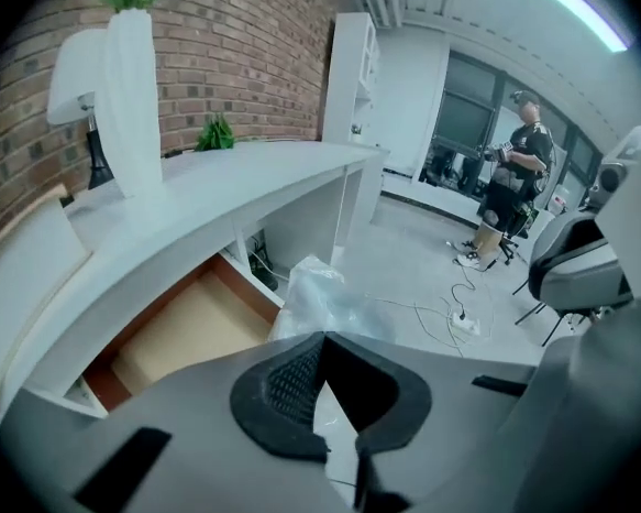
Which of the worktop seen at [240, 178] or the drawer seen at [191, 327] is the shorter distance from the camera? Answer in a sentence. It's the worktop.
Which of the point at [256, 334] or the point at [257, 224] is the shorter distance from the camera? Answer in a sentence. It's the point at [256, 334].
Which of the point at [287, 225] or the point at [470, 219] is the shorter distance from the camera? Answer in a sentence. It's the point at [287, 225].
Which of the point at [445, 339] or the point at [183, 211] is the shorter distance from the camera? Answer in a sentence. It's the point at [183, 211].
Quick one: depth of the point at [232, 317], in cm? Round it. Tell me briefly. Estimated at 29 centimeters.
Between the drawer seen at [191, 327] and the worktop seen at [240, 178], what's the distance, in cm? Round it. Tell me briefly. Just about 27 centimeters.
